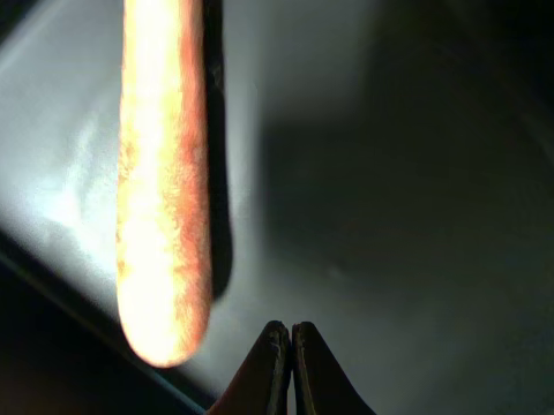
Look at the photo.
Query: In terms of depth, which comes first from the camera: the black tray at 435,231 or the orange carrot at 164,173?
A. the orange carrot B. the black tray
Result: A.
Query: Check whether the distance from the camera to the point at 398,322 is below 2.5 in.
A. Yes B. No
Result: B.
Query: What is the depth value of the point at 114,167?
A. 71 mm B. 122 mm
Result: B.
